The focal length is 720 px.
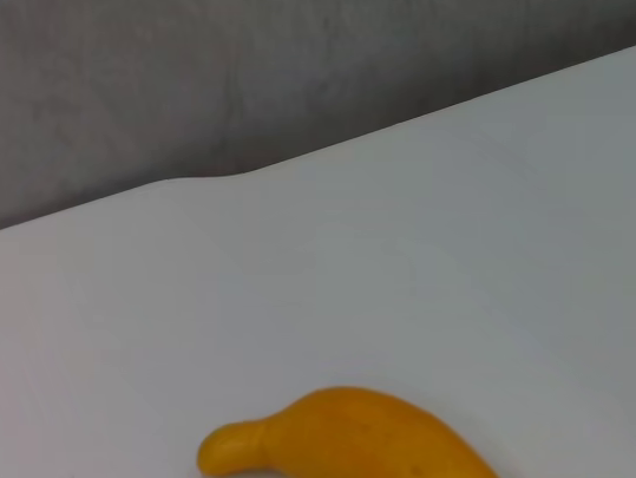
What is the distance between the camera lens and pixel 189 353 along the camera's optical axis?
12.43 inches

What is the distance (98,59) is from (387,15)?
162mm

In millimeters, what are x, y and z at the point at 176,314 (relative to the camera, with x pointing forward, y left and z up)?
(335, 66, -35)

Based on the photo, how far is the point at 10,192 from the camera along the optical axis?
0.401m

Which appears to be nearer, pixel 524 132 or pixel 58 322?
pixel 58 322

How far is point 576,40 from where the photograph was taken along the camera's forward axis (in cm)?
48.0

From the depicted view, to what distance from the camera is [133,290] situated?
351 millimetres

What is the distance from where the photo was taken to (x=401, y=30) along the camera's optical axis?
42.6cm

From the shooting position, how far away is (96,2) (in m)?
0.360

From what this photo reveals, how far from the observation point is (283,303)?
0.332 m

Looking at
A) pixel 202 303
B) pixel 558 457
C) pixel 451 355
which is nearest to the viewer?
pixel 558 457

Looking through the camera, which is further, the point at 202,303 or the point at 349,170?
the point at 349,170

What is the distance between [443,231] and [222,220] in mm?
116

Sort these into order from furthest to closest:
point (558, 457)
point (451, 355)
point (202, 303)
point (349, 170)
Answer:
point (349, 170)
point (202, 303)
point (451, 355)
point (558, 457)

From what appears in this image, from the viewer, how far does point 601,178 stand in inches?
14.60

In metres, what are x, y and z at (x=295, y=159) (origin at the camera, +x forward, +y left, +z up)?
(0.415, 0.013, 0.046)

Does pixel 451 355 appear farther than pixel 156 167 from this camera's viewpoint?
No

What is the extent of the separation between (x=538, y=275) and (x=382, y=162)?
117 millimetres

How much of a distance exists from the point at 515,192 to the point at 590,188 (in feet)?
0.120

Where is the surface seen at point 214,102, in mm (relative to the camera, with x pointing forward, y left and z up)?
(411, 59, 78)

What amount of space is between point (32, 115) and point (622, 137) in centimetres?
31.4

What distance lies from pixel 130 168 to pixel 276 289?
13.5 cm

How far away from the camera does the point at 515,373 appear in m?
0.288
